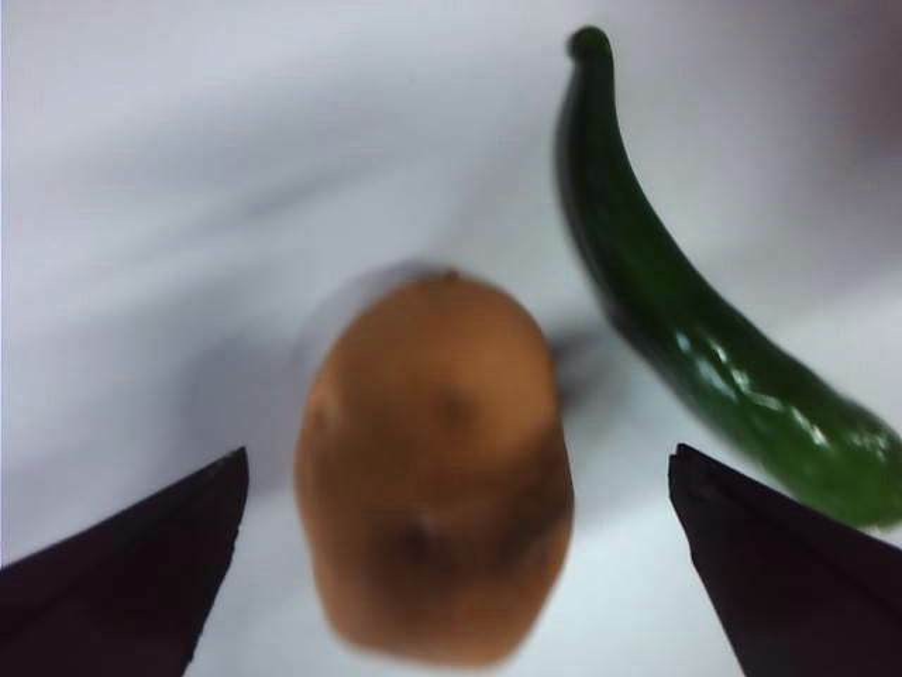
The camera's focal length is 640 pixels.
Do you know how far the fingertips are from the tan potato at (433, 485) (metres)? 0.009
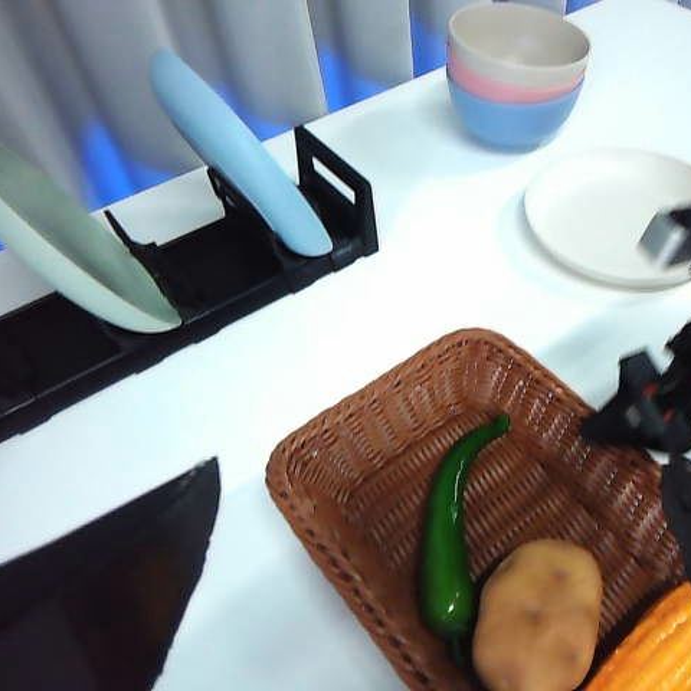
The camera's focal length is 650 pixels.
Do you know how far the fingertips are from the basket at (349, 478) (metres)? 0.336
